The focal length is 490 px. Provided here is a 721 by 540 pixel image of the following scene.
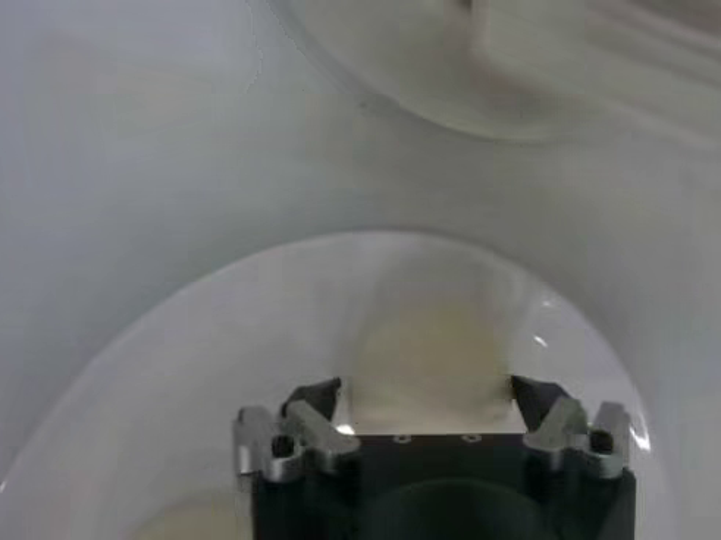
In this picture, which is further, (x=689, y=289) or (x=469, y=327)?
(x=689, y=289)

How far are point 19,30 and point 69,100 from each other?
0.034m

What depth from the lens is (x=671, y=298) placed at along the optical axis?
278mm

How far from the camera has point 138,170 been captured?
224 millimetres

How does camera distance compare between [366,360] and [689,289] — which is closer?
[366,360]

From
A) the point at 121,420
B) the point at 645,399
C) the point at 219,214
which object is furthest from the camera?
the point at 645,399

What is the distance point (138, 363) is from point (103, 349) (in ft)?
0.083

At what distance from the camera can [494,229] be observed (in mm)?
258

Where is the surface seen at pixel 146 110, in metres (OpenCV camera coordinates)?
(-0.095, -0.071, 0.226)

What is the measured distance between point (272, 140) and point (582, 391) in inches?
7.87

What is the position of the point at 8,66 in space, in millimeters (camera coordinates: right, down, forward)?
(-147, -85, 216)

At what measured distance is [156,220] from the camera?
22.4cm

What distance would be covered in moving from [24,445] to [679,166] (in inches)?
14.66

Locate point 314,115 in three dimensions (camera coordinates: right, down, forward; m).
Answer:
(-0.022, -0.076, 0.242)

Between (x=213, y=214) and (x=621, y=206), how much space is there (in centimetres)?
22.8

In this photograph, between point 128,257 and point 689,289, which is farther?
point 689,289

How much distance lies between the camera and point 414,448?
6.03 inches

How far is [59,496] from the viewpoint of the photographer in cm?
19.5

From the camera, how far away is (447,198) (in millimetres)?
253

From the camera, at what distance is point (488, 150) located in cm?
26.1

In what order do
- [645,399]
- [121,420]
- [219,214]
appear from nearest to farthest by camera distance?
[121,420], [219,214], [645,399]

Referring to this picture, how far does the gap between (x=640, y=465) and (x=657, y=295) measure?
0.329ft

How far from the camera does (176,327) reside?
0.204 metres
